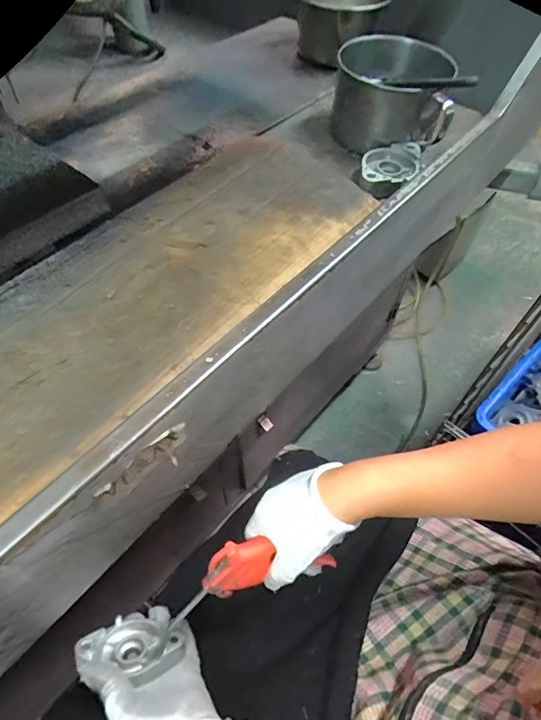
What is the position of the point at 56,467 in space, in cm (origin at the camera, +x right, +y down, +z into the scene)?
(-14.3, 7.2, 30.2)

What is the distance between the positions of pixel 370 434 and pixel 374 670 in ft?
2.965

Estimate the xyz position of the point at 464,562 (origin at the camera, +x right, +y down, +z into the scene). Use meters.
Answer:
(0.205, 0.214, 0.473)

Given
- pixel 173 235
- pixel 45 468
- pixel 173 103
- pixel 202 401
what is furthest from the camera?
pixel 173 103

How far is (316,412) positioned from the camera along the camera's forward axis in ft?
3.637

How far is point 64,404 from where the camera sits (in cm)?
33.2

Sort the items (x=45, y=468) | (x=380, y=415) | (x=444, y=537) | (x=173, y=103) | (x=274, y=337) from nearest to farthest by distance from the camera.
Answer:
(x=45, y=468)
(x=274, y=337)
(x=444, y=537)
(x=173, y=103)
(x=380, y=415)

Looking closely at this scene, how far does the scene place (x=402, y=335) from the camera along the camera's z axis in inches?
55.86

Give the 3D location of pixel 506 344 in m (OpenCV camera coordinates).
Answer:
(0.322, -0.021, 0.610)

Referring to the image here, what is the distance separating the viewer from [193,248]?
1.370ft

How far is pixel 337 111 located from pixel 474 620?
1.823ft

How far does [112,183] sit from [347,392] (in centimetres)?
97.0

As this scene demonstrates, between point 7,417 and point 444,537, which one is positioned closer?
point 7,417

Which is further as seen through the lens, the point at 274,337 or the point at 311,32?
the point at 311,32

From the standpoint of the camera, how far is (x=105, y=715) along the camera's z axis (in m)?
0.388

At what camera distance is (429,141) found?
520 mm

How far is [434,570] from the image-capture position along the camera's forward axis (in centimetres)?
48.0

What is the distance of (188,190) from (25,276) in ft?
0.593

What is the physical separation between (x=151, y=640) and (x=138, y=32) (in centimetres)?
111.0

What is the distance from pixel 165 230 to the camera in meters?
0.427

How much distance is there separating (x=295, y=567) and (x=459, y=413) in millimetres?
491

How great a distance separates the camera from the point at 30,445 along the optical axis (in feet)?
1.025

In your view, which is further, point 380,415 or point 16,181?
point 380,415
